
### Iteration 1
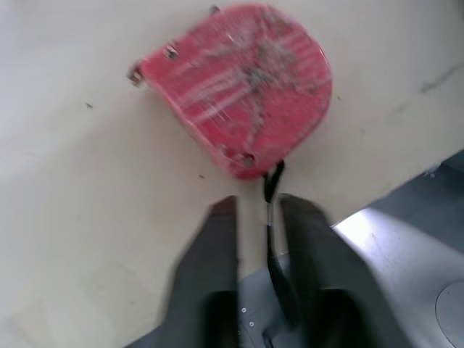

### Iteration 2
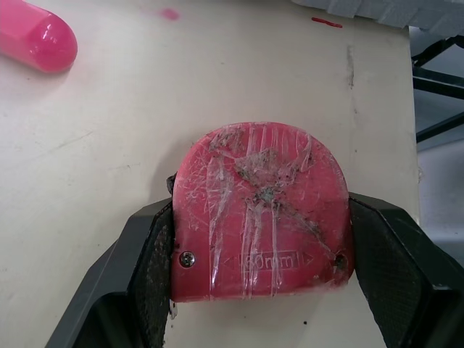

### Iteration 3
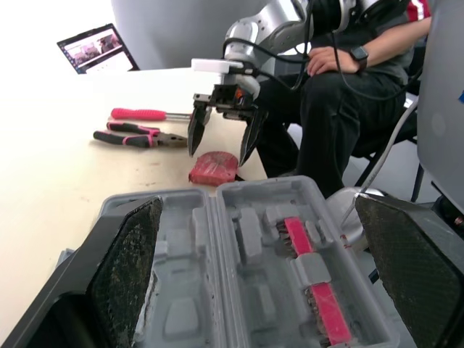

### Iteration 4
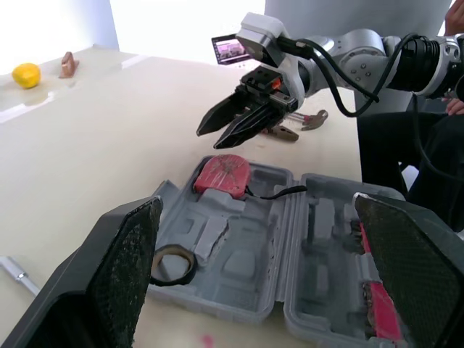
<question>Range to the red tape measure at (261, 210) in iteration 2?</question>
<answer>About 8.7cm</answer>
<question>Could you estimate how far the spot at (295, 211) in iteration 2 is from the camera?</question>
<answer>About 8.8cm</answer>
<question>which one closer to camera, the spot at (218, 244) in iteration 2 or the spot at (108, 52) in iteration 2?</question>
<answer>The spot at (218, 244) in iteration 2</answer>
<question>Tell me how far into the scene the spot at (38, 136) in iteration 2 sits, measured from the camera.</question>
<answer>About 10.7cm</answer>
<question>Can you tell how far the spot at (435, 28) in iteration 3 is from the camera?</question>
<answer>About 24.1cm</answer>
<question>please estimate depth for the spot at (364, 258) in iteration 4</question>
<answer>About 25.3cm</answer>
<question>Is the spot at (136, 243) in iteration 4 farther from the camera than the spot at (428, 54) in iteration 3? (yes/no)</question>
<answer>No</answer>
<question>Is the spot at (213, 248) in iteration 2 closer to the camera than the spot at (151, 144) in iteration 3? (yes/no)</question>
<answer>Yes</answer>
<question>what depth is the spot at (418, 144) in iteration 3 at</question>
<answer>About 29.0cm</answer>
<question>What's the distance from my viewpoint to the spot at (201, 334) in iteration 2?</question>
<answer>About 8.3cm</answer>
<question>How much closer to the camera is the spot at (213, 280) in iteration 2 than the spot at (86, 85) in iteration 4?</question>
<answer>51.3cm</answer>
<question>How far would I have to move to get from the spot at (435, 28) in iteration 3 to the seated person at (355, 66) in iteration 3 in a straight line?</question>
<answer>About 66.2cm</answer>
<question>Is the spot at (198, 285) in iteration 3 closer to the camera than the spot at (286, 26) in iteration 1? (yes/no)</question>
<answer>No</answer>
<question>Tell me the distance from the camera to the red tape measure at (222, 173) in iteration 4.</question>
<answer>About 33.7cm</answer>
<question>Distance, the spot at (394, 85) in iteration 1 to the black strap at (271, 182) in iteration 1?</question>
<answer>About 6.6cm</answer>
